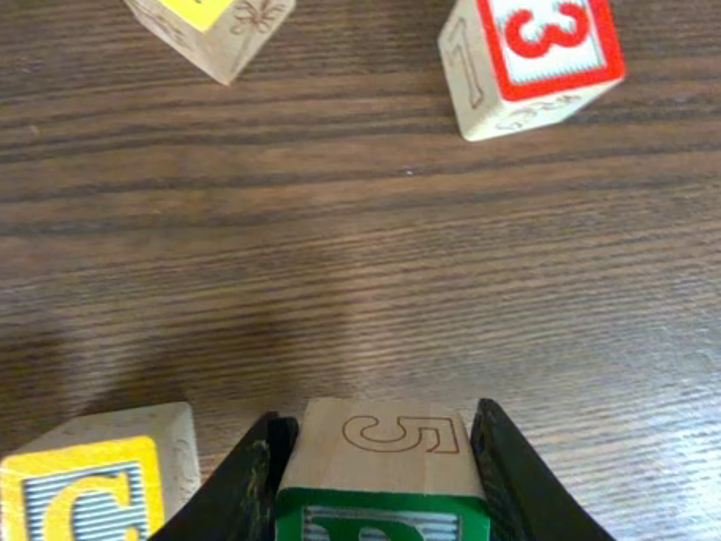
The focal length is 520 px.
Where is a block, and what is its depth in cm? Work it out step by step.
Pixel: (383, 475)
Edges: (286, 469), (476, 469)
Apparent span = 476 − 286 = 190 px
Real span ≈ 2.7 cm
Distance = focal length × real span / apparent span = 520 × 2.7 / 190 = 7.4 cm
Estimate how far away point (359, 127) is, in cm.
13.8
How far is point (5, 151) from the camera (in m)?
0.129
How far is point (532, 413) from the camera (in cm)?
13.7
